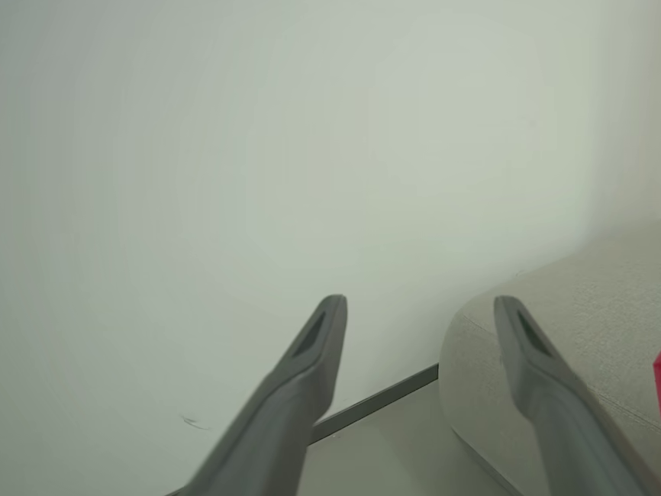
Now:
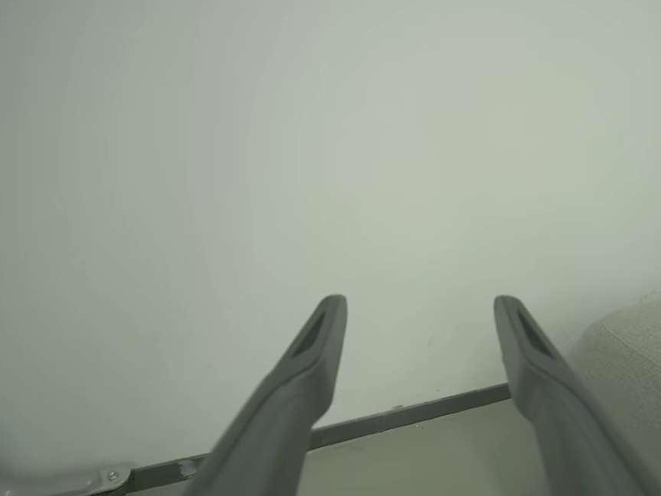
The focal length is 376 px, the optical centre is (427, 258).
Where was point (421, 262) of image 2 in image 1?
[300, 285]
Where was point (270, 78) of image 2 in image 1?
[102, 136]
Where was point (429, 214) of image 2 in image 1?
[298, 240]
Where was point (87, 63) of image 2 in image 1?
out of view
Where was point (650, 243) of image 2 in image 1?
[509, 230]
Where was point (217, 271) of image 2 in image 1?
[80, 335]
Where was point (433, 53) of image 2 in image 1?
[271, 92]
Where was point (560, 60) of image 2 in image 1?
[394, 85]
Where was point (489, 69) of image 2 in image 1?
[329, 100]
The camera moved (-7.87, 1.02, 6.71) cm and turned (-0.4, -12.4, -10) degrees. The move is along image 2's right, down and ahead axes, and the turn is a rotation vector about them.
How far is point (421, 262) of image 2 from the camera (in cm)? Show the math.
In image 1: (300, 285)
Lens distortion: small
Without the rotation = (300, 285) rotated by (0.4, 12.4, 10) degrees = (383, 267)
Shift in x = 383 - 421 = -38 px
Pixels from centre = 383 - 427 = -44 px
Depth = (focal length * move right - pixels from centre * move ahead) / shift = (376 * (-7.87) - (-44) * 6.71) / (-38) = (-2959.12 - (-295.24)) / (-38) = -2663.88 / (-38) = 70.1 cm
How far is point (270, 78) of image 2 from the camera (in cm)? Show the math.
In image 1: (102, 136)
Lens distortion: too large to triangulate
Depth ~ 51.6 cm
